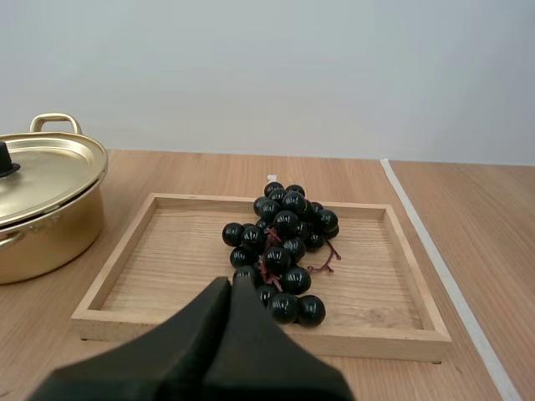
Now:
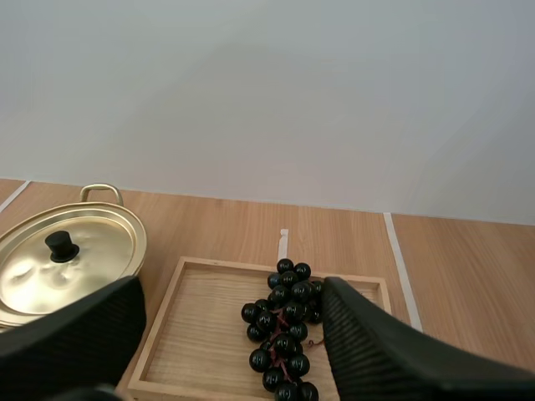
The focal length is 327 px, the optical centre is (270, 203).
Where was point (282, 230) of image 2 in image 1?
[269, 176]
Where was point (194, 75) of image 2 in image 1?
out of view
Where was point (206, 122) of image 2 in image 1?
[181, 53]
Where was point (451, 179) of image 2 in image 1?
[450, 112]
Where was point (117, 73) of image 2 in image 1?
out of view
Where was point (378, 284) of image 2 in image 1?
[384, 210]
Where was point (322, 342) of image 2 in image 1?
[325, 267]
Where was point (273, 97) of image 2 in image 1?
[253, 17]
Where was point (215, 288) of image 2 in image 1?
[191, 224]
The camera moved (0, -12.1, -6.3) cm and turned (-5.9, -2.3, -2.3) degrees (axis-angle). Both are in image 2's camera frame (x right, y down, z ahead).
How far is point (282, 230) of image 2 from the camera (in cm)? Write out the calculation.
Same point in image 1: (269, 176)
Lens distortion: small
Without the rotation = (269, 176) rotated by (5.9, 2.3, 2.3) degrees = (284, 142)
Disparity in y = 142 - 230 = -88 px
Pixels from centre = 142 - 203 = -61 px
Depth = (focal length * move down - pixels from centre * move ahead) / disparity = (327 * (-12.1) - (-61) * (-6.3)) / (-88) = (-3956.7 - 384.3) / (-88) = -4341 / (-88) = 49.3 cm
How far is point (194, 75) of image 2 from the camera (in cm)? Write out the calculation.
Same point in image 1: out of view, so can't triangulate
Depth by eye ~ 41.0 cm
